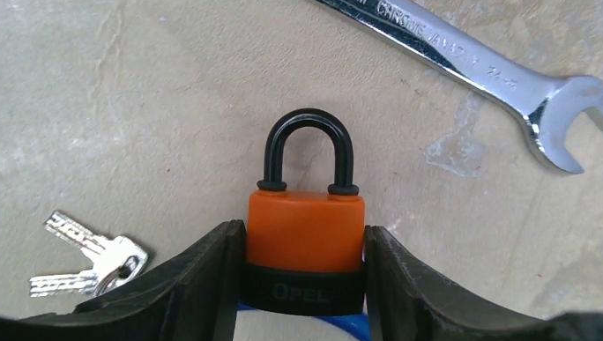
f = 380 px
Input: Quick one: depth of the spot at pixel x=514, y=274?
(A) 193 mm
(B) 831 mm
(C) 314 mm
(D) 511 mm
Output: A
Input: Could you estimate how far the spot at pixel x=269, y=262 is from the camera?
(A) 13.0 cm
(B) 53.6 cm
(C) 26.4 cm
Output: A
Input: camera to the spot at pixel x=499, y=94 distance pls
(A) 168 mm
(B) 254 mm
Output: A
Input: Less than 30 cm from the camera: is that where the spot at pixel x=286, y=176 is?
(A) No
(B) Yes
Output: B
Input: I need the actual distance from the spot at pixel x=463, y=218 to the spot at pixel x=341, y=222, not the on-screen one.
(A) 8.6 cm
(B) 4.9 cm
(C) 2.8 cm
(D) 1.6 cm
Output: A
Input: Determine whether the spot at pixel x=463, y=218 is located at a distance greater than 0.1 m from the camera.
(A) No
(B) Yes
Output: B
